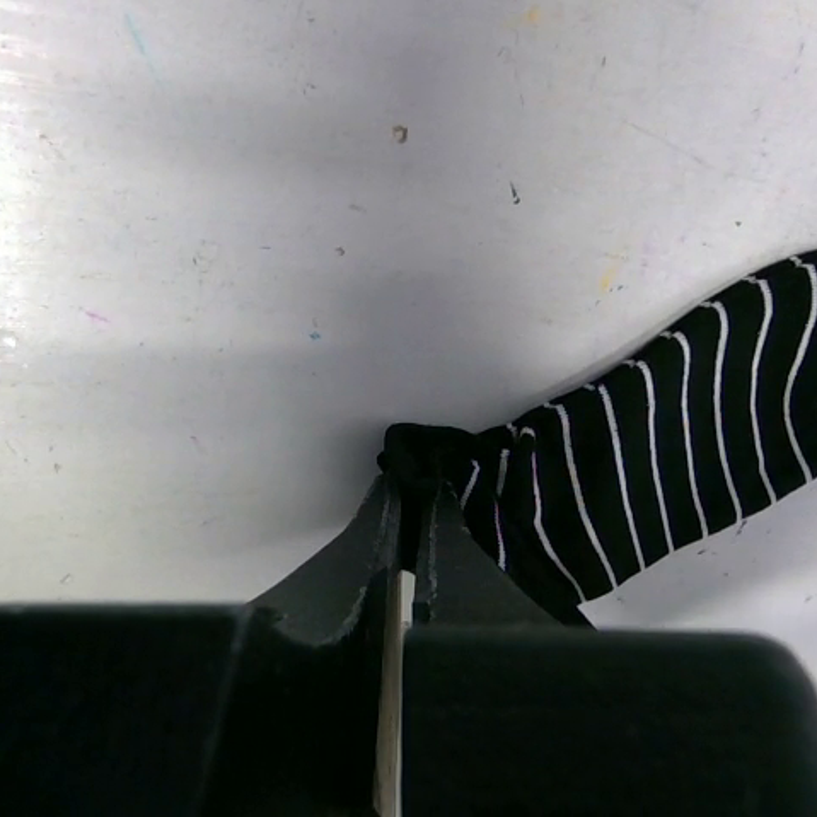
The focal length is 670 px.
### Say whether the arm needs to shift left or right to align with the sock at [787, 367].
Right!

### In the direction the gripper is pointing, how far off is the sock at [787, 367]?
Looks like 40 millimeters.

